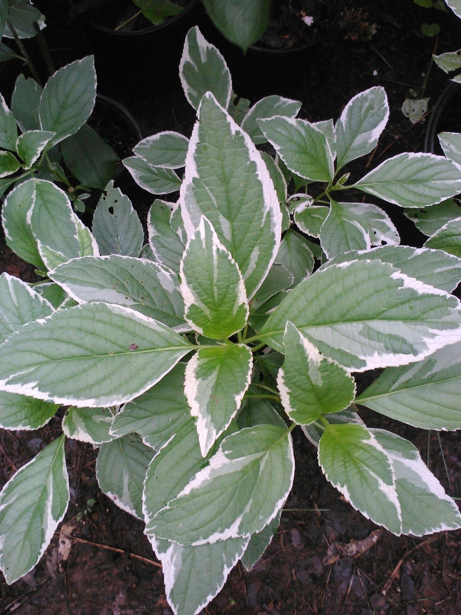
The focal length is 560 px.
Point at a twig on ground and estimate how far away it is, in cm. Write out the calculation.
Location: (112, 549)
Endpoints: (55, 532), (160, 564)
Apparent span = sqrt((160 - 55)**2 + (564 - 532)**2) = 110 px
Physical span ~ 8.3 cm
Depth = focal length * physical span / apparent span = 560 * 8.3 / 110 = 42.3 cm
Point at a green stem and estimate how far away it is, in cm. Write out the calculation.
Location: (24, 54)
Endpoints: (7, 20), (42, 87)
Apparent span = sqrt((42 - 7)**2 + (87 - 20)**2) = 76 px
Physical span ~ 5.1 cm
Depth = focal length * physical span / apparent span = 560 * 5.1 / 76 = 37.6 cm
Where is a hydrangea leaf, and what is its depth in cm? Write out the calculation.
Location: (232, 192)
Endpoints: (202, 100), (259, 285)
Apparent span = sqrt((259 - 202)**2 + (285 - 100)**2) = 194 px
Physical span ~ 9.1 cm
Depth = focal length * physical span / apparent span = 560 * 9.1 / 194 = 26.3 cm
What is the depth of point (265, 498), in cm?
26.0
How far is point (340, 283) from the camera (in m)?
0.254
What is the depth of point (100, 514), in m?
0.430
